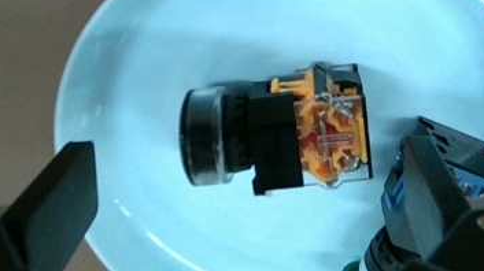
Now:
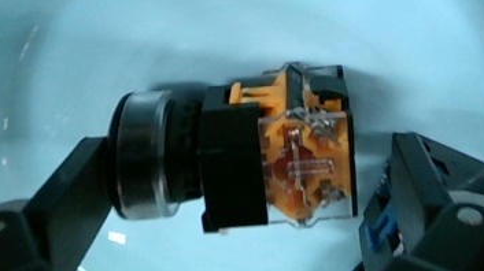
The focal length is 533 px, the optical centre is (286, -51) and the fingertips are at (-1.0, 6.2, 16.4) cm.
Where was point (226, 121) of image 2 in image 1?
[269, 105]
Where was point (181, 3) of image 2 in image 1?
[231, 17]
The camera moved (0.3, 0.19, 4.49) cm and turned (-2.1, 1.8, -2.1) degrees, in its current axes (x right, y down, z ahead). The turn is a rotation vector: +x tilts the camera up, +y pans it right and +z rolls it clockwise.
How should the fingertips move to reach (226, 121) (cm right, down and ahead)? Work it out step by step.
Same point in image 1: (269, 105)
Lens distortion: small
With the camera's turn undone = (269, 105) rotated by (2.1, -1.8, 2.1) degrees = (247, 83)
Parallax in y = 83 − 121 = -38 px
Pixels from centre = 83 − (-51) = 134 px
Depth = (focal length × move down − pixels from centre × move ahead) ÷ parallax = (533 × 0.19 − 134 × 4.49) ÷ (-38) = (101.27 − 601.66) ÷ (-38) = -500.39 ÷ (-38) = 13.2 cm
Right of the camera = (x − centre x) × depth ÷ focal length = (226 − 286) × 13.2 ÷ 533 = -1.5 cm
Down from the camera = (y − centre y) × depth ÷ focal length = (121 − (-51)) × 13.2 ÷ 533 = 4.3 cm
Offset = (right, down, depth) − fingertips = (-1.5, 4.3, 13.2) − (-1.0, 6.2, 16.4) = (-0.5, -1.9, -3.2) cm
Is that point where the fingertips would close? no
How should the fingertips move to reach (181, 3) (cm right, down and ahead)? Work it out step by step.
Same point in image 1: (231, 17)
Lens distortion: small
With the camera's turn undone = (231, 17) rotated by (2.1, -1.8, 2.1) degrees = (212, -5)
Parallax in x = 212 − 181 = 31 px
Pixels from centre = 212 − 286 = -74 px
Depth = (focal length × move right − pixels from centre × move ahead) ÷ parallax = (533 × 0.3 − (-74) × 4.49) ÷ 31 = (159.9 − (-332.26)) ÷ 31 = 492.16 ÷ 31 = 15.9 cm
Right of the camera = (x − centre x) × depth ÷ focal length = (181 − 286) × 15.9 ÷ 533 = -3.1 cm
Down from the camera = (y − centre y) × depth ÷ focal length = (3 − (-51)) × 15.9 ÷ 533 = 1.6 cm
Offset = (right, down, depth) − fingertips = (-3.1, 1.6, 15.9) − (-1.0, 6.2, 16.4) = (-2.1, -4.6, -0.5) cm
Is that point where the fingertips would close? no
